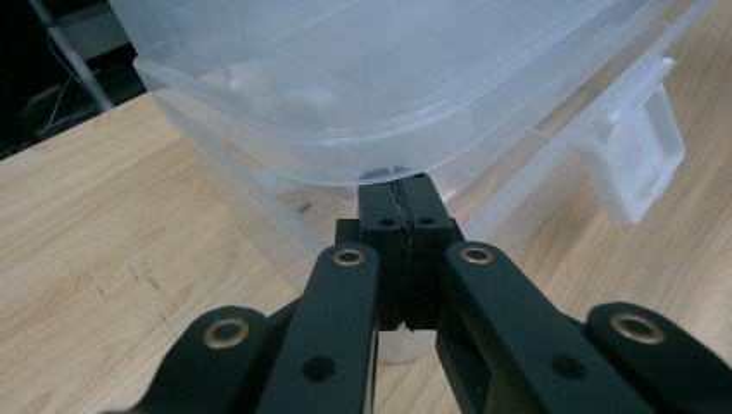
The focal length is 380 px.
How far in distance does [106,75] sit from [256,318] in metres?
2.164

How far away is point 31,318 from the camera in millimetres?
224

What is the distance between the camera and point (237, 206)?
0.782ft

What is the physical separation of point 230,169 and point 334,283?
12.1cm

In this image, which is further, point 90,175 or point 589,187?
point 90,175

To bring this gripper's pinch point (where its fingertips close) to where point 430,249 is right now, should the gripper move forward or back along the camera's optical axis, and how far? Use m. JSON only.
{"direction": "back", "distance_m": 0.025}

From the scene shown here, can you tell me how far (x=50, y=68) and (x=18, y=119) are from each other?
0.252 metres

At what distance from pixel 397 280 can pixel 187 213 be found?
228 mm

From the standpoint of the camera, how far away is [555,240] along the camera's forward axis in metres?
0.236

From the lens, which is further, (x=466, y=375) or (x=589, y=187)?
(x=589, y=187)

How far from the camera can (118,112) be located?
0.363 metres

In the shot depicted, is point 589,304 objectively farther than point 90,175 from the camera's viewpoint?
No

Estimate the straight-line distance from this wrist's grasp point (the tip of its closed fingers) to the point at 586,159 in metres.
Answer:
0.111

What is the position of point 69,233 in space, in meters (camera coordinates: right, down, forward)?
(-0.211, 0.020, 0.266)

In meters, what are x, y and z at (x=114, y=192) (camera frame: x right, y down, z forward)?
(-0.195, -0.011, 0.291)

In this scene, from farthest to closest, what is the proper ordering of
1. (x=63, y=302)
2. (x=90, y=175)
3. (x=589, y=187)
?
1. (x=90, y=175)
2. (x=589, y=187)
3. (x=63, y=302)

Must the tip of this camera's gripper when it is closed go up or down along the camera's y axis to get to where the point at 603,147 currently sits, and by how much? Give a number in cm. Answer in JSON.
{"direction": "up", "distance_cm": 3.3}

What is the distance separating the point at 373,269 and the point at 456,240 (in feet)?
0.084

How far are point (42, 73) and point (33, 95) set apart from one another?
0.104 metres

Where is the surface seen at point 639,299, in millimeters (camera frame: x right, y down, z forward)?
(154, 52, 207)

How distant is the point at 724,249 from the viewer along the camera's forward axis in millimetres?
224

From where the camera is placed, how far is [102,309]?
224 millimetres

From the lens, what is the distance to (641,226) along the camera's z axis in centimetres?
23.8

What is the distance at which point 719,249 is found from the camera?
22.4 centimetres

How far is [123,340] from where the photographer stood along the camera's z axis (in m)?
0.211

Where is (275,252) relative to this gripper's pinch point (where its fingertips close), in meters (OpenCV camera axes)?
(-0.064, 0.021, 0.111)

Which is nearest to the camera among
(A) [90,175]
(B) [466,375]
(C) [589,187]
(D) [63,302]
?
(B) [466,375]
